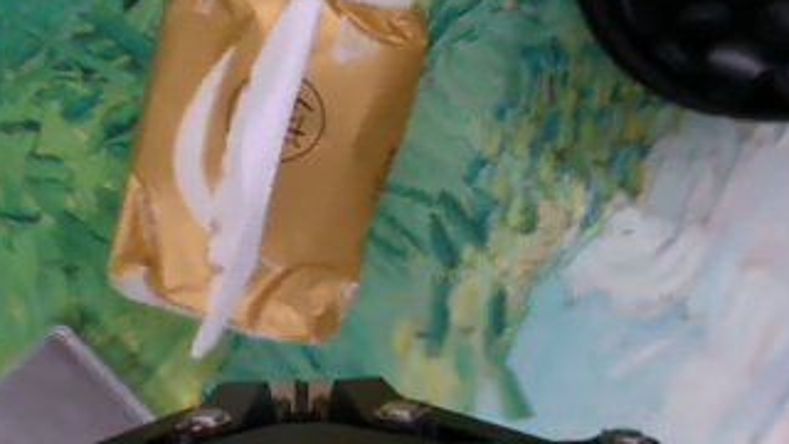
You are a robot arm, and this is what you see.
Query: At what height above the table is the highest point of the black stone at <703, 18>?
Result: 1.7 inches.
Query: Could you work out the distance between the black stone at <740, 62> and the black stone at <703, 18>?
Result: 0.8 inches.
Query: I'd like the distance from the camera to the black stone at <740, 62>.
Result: 15.5 inches.
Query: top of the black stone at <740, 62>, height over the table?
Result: 1.6 inches.
